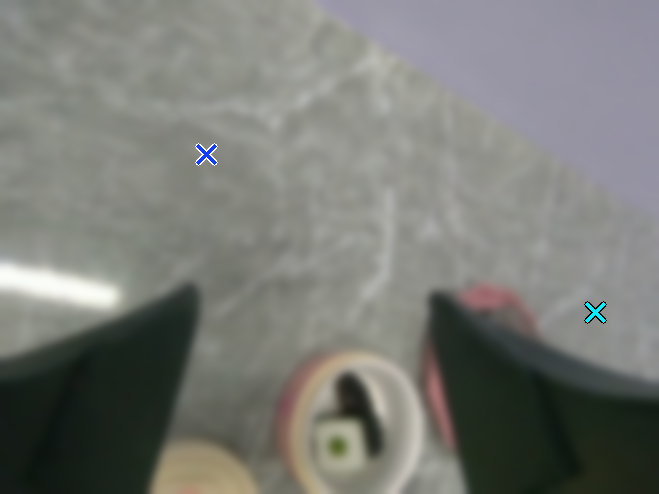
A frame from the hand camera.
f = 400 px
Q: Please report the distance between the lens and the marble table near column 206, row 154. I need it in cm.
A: Roughly 33.7 cm
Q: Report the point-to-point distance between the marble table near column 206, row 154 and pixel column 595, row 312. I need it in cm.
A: Roughly 60.4 cm
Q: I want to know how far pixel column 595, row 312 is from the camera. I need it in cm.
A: Roughly 60.9 cm
